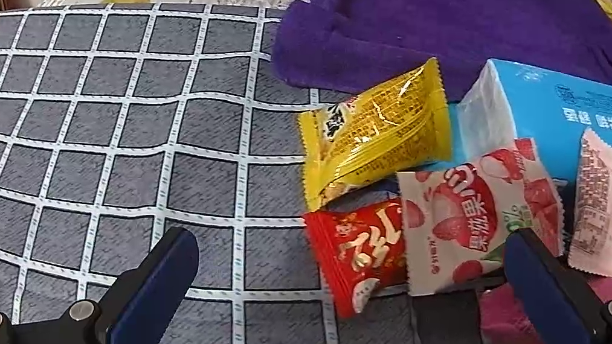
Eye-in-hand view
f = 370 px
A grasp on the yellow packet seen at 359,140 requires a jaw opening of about 4.4 centimeters.
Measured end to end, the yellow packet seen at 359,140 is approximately 8.2 centimeters.
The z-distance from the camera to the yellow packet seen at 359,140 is 18.1 centimeters.
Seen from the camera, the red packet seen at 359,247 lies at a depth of 16.4 centimeters.
